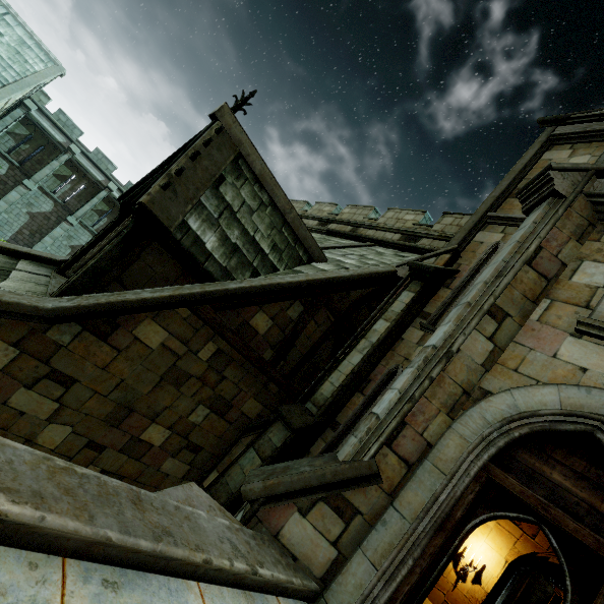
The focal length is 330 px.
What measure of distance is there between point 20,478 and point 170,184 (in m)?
5.51

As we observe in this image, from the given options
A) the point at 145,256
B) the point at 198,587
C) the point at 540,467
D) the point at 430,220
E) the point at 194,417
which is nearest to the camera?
the point at 198,587

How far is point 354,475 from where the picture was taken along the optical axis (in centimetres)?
433

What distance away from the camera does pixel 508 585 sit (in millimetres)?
17157

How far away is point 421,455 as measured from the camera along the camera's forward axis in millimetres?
4523

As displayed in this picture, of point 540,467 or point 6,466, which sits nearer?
point 6,466

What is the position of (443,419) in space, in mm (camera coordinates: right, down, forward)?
(2030, 1679, 4650)

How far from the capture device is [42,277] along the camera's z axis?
7190 mm

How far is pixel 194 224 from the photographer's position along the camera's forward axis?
22.9 ft

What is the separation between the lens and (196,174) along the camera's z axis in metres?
7.02

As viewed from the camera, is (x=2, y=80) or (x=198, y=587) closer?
(x=198, y=587)

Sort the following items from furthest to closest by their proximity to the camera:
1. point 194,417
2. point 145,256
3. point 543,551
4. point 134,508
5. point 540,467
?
point 543,551 → point 194,417 → point 145,256 → point 540,467 → point 134,508

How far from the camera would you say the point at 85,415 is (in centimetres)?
616

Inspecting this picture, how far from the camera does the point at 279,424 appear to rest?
7.45 metres

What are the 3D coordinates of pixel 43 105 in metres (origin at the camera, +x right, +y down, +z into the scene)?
(-22.36, -17.01, 28.16)

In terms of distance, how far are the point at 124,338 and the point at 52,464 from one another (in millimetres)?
4061

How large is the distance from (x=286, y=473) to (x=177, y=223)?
499 cm

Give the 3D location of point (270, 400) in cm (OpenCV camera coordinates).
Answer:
(-83, 263, 867)

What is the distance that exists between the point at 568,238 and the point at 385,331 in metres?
3.89

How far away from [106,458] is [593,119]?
49.7 feet

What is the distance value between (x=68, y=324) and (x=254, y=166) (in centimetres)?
557

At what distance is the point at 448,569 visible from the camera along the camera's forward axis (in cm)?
904
